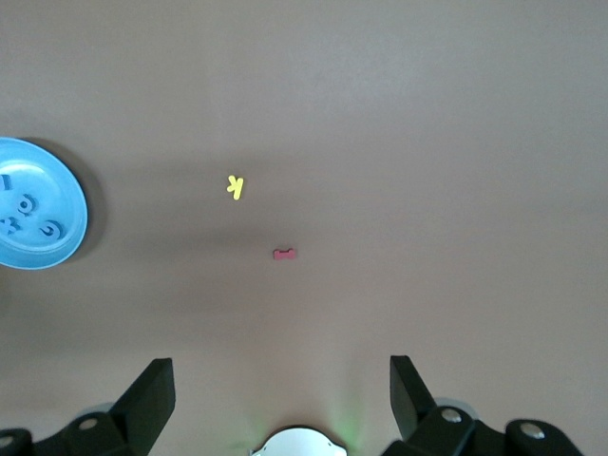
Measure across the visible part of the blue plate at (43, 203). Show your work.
Physical size: about 17.9 cm
Edges: (43, 150), (43, 268)
Size in pixels = 268 - 150 = 118 px
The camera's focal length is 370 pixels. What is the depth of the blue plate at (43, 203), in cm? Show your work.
Depth = focal length * physical size / size in pixels = 370 * 17.9 / 118 = 56.1 cm
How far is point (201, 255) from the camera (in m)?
0.592
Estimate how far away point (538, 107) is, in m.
0.538
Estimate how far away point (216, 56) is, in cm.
50.4
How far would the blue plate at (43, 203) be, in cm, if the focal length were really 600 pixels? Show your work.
Depth = focal length * physical size / size in pixels = 600 * 17.9 / 118 = 91.0 cm
